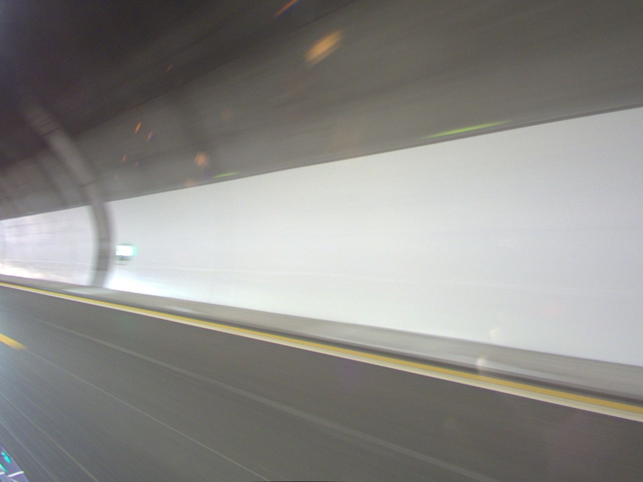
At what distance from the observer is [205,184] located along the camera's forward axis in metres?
10.2

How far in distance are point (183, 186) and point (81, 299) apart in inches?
172

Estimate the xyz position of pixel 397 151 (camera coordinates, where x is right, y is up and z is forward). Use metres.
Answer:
(1.26, 1.47, 6.79)

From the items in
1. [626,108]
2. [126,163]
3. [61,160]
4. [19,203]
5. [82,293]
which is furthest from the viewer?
[19,203]

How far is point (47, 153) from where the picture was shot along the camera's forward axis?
14073 millimetres

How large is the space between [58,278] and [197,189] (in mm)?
10595

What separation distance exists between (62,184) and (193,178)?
831 cm

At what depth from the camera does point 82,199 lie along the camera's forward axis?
14.7m

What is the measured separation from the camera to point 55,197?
53.1ft

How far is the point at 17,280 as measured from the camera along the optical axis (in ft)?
58.2

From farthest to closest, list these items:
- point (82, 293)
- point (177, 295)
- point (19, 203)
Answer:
point (19, 203)
point (82, 293)
point (177, 295)

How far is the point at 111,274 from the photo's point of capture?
541 inches

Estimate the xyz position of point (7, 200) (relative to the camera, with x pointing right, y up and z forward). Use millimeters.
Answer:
(-15881, 2017, 19480)

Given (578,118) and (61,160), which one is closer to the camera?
(578,118)

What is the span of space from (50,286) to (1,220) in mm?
10561

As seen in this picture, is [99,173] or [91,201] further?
[91,201]

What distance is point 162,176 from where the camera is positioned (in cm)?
1111

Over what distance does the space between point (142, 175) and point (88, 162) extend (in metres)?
2.91

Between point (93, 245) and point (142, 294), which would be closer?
point (142, 294)

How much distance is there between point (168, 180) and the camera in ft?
36.2

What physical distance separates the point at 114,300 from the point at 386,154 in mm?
8316

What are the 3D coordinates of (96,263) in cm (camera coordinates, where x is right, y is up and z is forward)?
(-848, -83, 1464)

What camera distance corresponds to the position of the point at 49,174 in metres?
15.3
